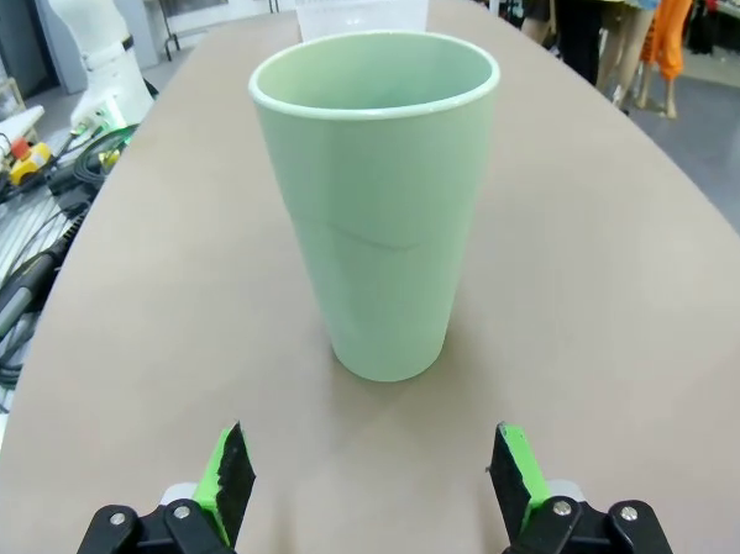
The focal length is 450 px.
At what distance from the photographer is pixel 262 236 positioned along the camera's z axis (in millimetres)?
329

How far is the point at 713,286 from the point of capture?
26.7 cm

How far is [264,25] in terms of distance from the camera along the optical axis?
31.12 inches

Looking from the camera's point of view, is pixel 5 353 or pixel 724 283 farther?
pixel 5 353

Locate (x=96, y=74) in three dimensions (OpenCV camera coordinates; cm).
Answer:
(-53.7, -40.4, 70.2)

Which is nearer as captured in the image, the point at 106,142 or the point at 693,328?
the point at 693,328

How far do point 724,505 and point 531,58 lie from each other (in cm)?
61.0

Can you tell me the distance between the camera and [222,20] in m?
3.43

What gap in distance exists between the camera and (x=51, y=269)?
1.618ft

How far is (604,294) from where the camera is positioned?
27.1 cm

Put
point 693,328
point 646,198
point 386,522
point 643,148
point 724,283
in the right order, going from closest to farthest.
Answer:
point 386,522
point 693,328
point 724,283
point 646,198
point 643,148

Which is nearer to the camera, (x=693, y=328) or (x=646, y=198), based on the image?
(x=693, y=328)

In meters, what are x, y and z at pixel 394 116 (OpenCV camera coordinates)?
(0.007, -0.044, 0.117)

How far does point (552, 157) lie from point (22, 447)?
48.7 cm

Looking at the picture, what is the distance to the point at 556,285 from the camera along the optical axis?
0.915 feet

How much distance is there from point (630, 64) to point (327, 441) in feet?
7.76

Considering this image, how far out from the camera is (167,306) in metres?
0.29

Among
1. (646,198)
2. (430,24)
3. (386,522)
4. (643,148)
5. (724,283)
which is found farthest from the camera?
(430,24)

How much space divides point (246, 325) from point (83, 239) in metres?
0.21

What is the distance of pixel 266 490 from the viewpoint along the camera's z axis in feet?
0.66

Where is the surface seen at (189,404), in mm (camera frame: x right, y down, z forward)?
(-104, 72, 235)

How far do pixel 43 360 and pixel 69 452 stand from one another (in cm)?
8.6

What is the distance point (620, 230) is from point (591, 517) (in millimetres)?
289
